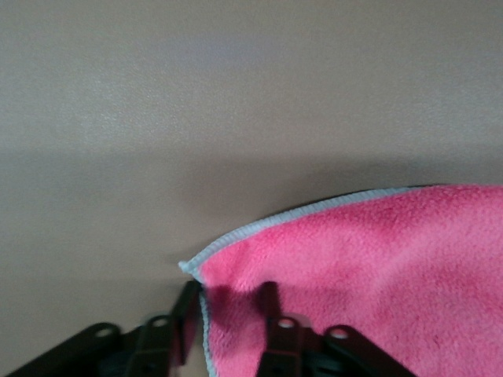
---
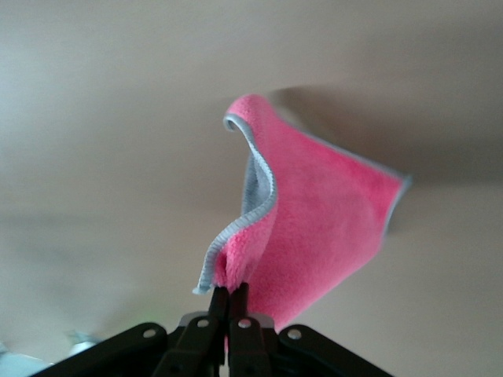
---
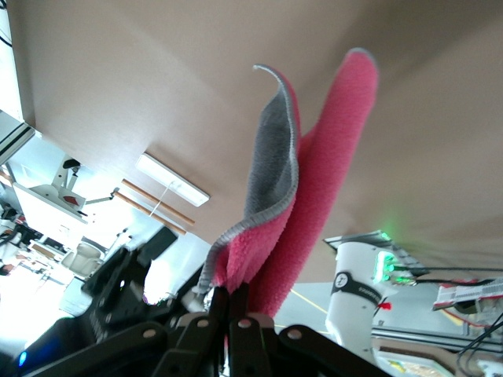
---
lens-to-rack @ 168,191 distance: 1.057 metres
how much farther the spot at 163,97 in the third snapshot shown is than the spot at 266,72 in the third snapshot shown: 0.157 metres
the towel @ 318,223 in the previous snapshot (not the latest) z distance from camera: 0.246 metres
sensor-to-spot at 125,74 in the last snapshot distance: 0.649 metres
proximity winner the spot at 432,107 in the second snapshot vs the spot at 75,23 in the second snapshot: the spot at 432,107 in the second snapshot
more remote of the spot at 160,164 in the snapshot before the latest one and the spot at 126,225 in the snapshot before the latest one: the spot at 126,225 in the snapshot before the latest one
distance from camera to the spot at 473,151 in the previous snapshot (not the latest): 0.284 metres
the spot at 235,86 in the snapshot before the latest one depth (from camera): 0.333 metres
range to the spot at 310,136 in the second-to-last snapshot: 0.328 metres
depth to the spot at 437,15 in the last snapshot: 0.346 metres
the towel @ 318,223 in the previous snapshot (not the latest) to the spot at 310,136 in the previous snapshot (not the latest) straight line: 0.119 metres
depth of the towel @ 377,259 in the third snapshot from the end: 0.142 metres
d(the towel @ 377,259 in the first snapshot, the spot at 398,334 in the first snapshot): 0.046 metres
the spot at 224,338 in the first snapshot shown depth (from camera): 0.151 metres
